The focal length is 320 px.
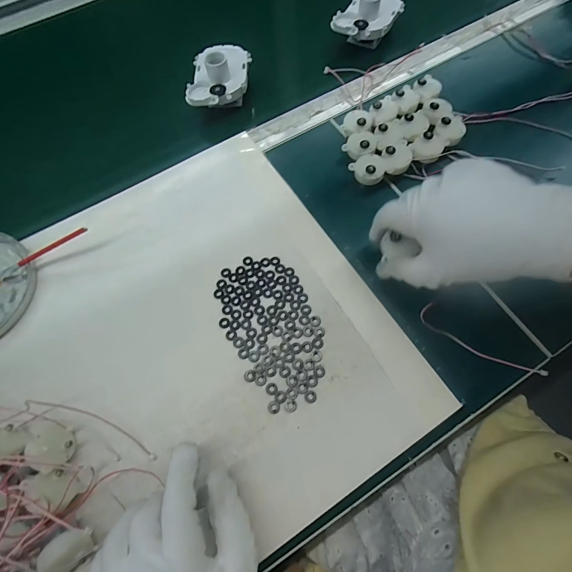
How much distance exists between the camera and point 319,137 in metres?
0.393

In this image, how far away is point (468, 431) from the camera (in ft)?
1.193

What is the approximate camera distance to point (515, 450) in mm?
343

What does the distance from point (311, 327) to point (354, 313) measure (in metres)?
0.044

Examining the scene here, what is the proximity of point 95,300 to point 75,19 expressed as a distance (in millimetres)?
702

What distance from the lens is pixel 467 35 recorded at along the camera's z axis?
43.2 cm

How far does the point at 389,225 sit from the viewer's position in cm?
26.2

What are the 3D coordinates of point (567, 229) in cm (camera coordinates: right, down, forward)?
(16.8, -3.4, 18.6)

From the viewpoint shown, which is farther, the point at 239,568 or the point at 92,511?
the point at 92,511

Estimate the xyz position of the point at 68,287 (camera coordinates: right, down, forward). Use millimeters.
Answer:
(-220, 2, 332)

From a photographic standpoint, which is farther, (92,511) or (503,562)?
(92,511)

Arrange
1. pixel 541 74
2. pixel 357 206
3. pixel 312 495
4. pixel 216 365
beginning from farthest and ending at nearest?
pixel 541 74 → pixel 357 206 → pixel 216 365 → pixel 312 495

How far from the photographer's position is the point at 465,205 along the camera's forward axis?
220 mm

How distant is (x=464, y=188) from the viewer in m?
0.225

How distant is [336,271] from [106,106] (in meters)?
0.788

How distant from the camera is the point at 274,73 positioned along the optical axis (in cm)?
83.5

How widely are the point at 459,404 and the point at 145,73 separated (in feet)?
3.141

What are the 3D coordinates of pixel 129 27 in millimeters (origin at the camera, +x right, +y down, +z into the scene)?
(-355, -588, 727)

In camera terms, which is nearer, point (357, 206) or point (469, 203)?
point (469, 203)

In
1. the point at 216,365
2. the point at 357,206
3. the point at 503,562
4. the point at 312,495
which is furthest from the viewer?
the point at 357,206

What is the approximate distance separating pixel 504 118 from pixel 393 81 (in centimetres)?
14.4

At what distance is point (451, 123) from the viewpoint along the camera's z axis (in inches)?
13.67

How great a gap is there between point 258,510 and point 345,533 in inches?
6.70
